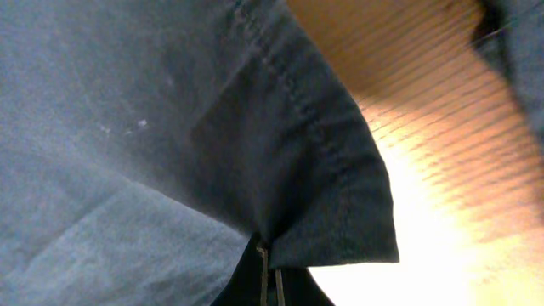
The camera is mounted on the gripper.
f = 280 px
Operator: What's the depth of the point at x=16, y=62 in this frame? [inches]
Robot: The camera is 5.5 in from the point at x=16, y=62.
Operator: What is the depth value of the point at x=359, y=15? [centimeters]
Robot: Approximately 10.9 cm.
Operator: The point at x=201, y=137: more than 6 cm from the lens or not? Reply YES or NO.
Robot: YES
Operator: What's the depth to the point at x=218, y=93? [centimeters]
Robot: The point at x=218, y=93 sits about 12.8 cm away.
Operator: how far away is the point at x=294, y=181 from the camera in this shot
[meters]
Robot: Its depth is about 0.125 m.
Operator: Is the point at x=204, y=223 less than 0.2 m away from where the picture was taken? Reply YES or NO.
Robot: YES
